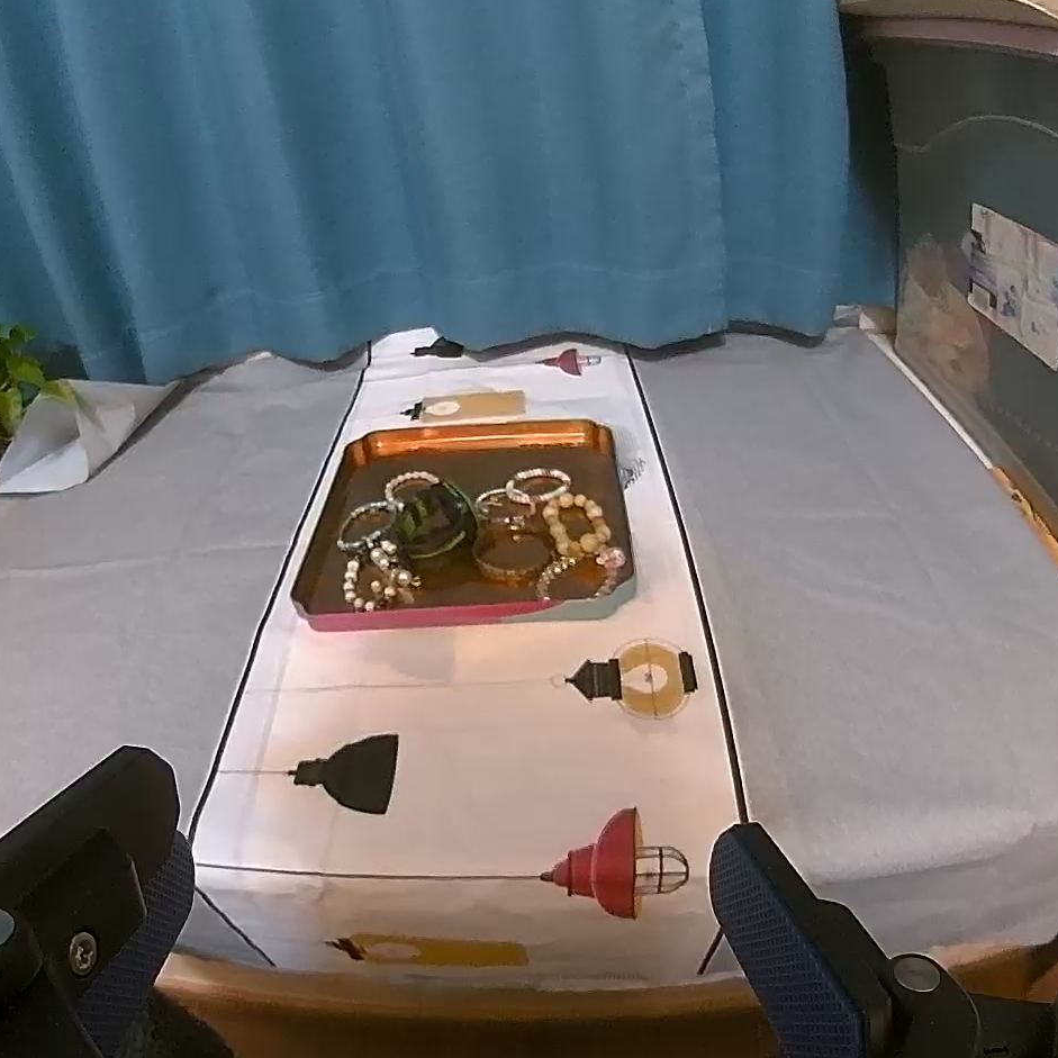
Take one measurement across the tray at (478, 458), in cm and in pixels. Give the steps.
Real size: about 25.9 cm
Edges: (313, 532), (626, 515)
Size in the image = sqrt((626 - 313)^2 + (532 - 515)^2) = 313 px
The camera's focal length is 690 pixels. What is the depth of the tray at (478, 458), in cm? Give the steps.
Depth = focal length * real size / size in the image = 690 * 25.9 / 313 = 57.1 cm
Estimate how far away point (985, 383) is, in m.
0.50
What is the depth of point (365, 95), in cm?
59.7
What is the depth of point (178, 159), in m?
0.65
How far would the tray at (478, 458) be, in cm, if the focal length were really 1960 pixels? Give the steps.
Depth = focal length * real size / size in the image = 1960 * 25.9 / 313 = 162.2 cm
